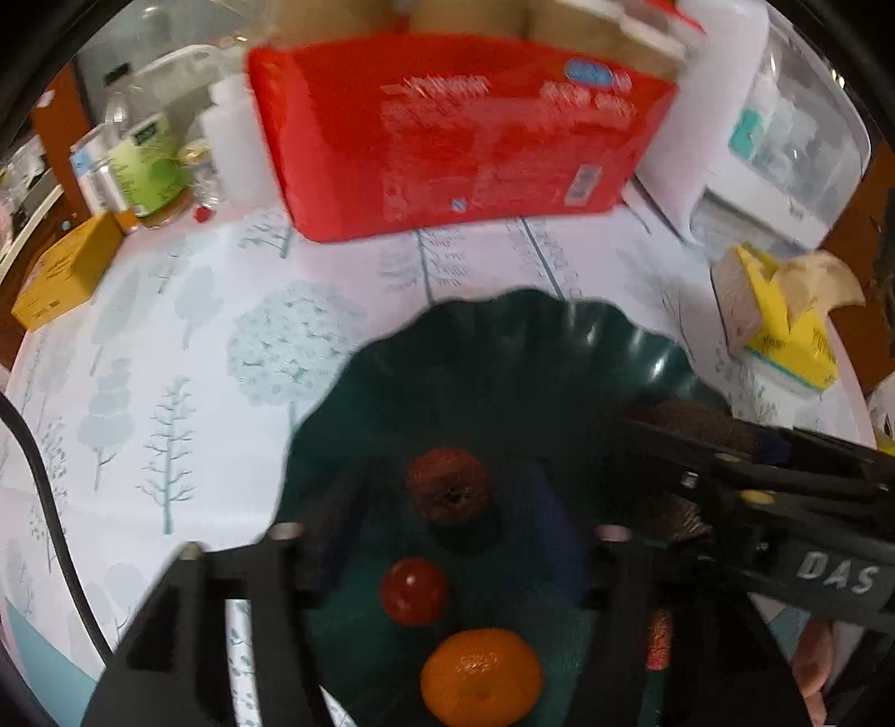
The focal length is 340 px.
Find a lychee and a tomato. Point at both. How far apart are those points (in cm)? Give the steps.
Lychee: pixel (448, 484), depth ≈ 11.9 cm
Tomato: pixel (414, 590), depth ≈ 10.6 cm
Gap across the image ≈ 4.0 cm
Depth gap = 11.9 - 10.6 = 1.3 cm
Total distance = √(gap across the image² + depth gap²) = √(4.0² + 1.3²) = 4.2 cm
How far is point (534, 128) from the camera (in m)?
0.163
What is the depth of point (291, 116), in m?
0.122
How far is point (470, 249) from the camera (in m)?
0.225
